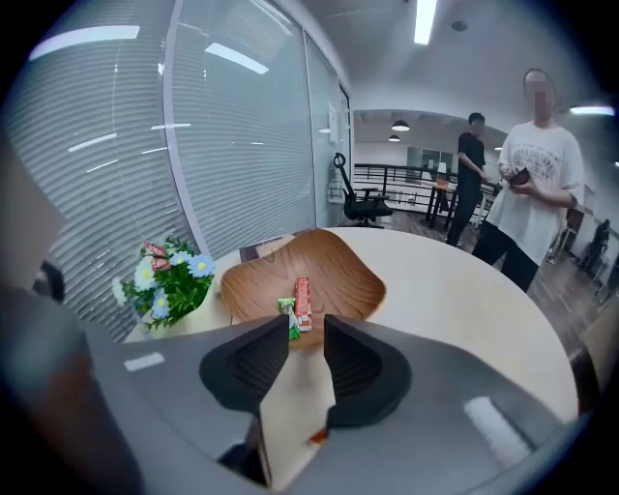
Input: pixel (x=312, y=326) vs pixel (x=419, y=135), which is further away
Output: I think pixel (x=419, y=135).
Input: What distance is pixel (x=192, y=236) from the camera at (centimetres)?
Output: 45.9 centimeters, roughly.
Input: is pixel (x=225, y=159) more distant from the lens than pixel (x=306, y=380)
Output: yep
Input: Which one's further back, pixel (x=343, y=143) or pixel (x=202, y=285)?
Output: Pixel (x=343, y=143) sits farther back.
